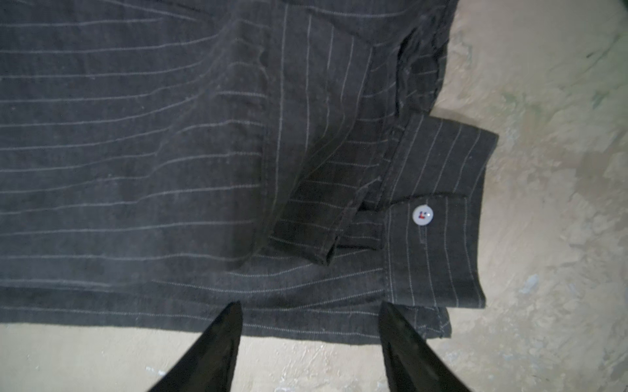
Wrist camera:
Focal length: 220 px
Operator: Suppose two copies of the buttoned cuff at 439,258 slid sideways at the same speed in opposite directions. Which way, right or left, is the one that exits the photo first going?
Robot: right
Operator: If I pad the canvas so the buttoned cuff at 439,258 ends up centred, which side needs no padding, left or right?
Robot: left
